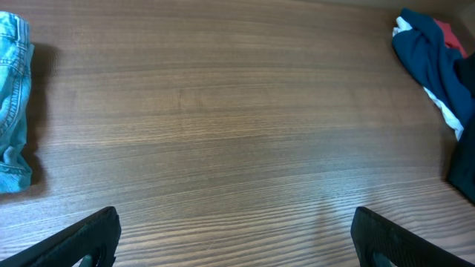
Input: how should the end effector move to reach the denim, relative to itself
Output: Left by 31.1 cm, up by 3.4 cm, forward by 28.4 cm.
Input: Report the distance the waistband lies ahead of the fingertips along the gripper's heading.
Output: 30.5 cm.
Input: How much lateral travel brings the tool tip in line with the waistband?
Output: Left by 31.9 cm.
